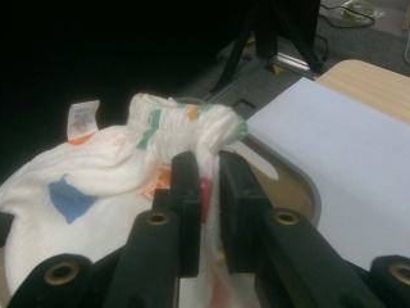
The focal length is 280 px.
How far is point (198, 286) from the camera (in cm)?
8.7
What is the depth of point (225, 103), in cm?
138.5
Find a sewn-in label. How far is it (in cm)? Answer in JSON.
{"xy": [83, 118], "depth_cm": 18.2}
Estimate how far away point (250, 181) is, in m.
0.081
